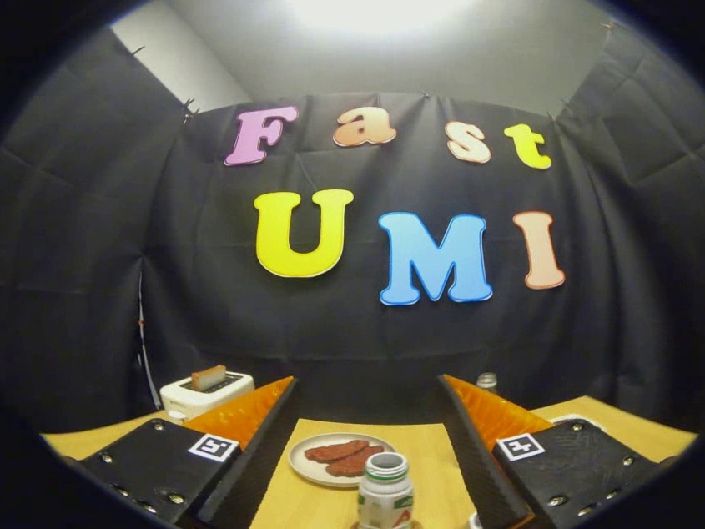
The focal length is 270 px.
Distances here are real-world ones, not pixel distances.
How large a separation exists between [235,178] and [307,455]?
91.2cm

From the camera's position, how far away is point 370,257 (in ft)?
2.458

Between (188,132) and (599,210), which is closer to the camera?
(599,210)

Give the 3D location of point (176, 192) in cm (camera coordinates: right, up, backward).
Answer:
(-61.5, 29.0, -77.9)

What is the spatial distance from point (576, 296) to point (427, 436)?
70.0 centimetres

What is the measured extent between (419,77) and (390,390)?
5.492 feet

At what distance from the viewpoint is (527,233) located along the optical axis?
2.433ft

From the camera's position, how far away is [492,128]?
854 mm

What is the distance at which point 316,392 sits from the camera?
2.182 feet

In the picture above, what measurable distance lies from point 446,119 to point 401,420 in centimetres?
118.2

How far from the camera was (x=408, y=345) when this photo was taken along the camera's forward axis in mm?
686

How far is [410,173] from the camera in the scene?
0.807 metres

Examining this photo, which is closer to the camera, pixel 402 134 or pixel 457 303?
pixel 457 303

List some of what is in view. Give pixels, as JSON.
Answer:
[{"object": "table", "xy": [83, 441]}]

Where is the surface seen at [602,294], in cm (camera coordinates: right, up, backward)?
(83.8, -10.9, -62.8)

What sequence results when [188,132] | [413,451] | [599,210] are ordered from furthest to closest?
[188,132]
[599,210]
[413,451]

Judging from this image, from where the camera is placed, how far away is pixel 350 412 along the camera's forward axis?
647 mm

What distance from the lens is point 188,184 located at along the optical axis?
2.609ft
